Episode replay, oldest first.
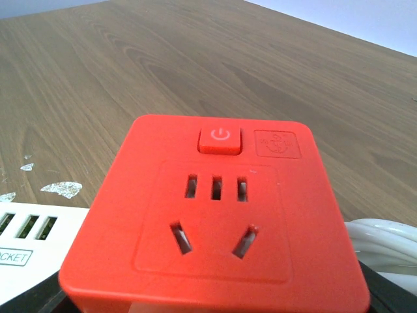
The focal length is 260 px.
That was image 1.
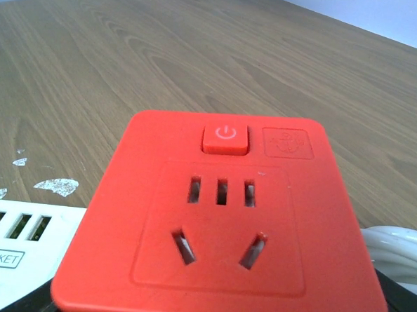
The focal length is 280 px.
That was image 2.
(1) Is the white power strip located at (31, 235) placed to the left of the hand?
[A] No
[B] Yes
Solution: [B]
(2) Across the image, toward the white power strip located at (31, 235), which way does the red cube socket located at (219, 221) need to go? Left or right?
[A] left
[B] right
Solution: [A]
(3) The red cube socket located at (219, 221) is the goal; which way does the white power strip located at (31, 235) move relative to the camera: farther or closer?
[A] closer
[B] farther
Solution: [A]
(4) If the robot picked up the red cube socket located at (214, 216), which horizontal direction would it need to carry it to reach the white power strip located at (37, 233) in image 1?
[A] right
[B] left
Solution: [B]
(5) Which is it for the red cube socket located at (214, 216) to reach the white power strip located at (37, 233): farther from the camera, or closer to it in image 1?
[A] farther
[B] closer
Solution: [A]
